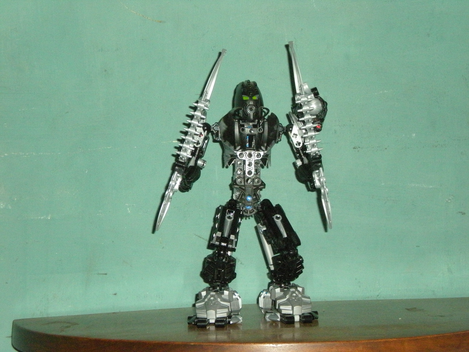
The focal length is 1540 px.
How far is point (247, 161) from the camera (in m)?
1.386
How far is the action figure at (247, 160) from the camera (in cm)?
143.2
